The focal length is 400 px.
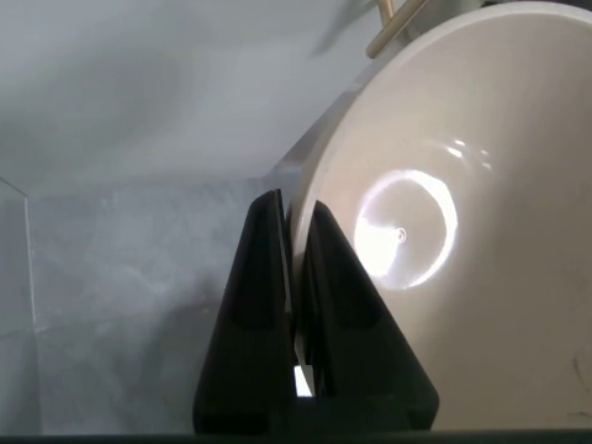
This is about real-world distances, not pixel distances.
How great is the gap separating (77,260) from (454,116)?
731 millimetres

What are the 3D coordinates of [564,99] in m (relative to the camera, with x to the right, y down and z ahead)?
(0.097, -0.045, 0.156)

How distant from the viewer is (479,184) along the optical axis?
183 mm

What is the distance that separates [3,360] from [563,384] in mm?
672

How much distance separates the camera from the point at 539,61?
0.468ft

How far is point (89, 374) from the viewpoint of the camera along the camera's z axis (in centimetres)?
70.0

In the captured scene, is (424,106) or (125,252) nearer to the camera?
(424,106)

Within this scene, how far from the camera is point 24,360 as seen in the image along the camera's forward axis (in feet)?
2.02

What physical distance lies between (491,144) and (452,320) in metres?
0.08

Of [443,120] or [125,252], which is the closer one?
[443,120]

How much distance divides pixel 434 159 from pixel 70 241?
72.1cm

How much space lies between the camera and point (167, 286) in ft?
2.50

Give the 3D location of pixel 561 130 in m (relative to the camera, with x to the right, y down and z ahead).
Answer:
(0.102, -0.035, 0.165)

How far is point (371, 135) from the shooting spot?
0.495ft

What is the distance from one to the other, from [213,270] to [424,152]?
2.210ft

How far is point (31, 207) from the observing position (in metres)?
0.70

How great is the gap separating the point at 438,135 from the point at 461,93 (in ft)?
0.06

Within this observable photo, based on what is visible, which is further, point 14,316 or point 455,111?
point 14,316

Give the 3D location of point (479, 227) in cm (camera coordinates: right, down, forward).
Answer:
(8.1, 0.3, 18.7)

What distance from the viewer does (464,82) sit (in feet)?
0.49

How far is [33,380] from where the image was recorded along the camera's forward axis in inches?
25.44
